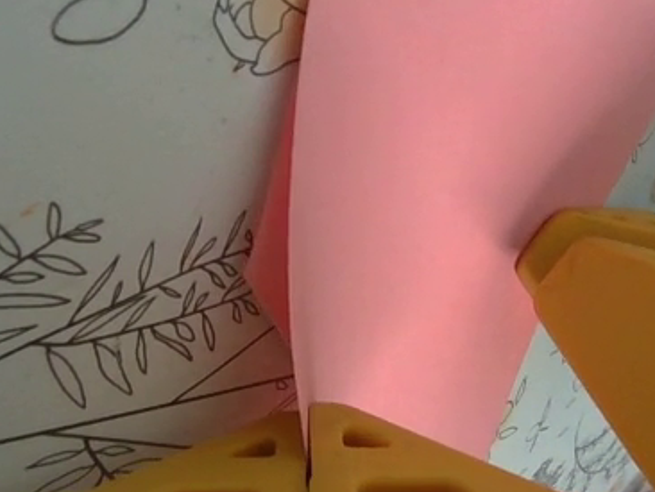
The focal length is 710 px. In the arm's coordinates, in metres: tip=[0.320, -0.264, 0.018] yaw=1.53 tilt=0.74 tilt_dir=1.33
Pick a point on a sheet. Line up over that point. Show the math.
Sheet: at (518, 18)
Spot straight below the gripper: (272, 407)
Gap right in the picture ~ 0.043 m
Gap up in the picture ~ 0.046 m
Picture right, in the arm's axes = (cos(yaw), sin(yaw)) = (cos(1.53), sin(1.53)) = (0.041, 0.999)
Picture up, in the arm's axes = (-sin(yaw), cos(yaw)) = (-0.999, 0.041)
Move = gap right * picture right + gap up * picture up = 0.043 * (0.041, 0.999) + 0.046 * (-0.999, 0.041) = (-0.044, 0.045) m
New position = tip + move = (0.320, -0.264) + (-0.044, 0.045) = (0.276, -0.219) m
Length of the move = sqrt((-0.044)**2 + 0.045**2) = 0.063 m
Lined up before the move (within 0.02 m)? 0.063 >= 0.02, so no
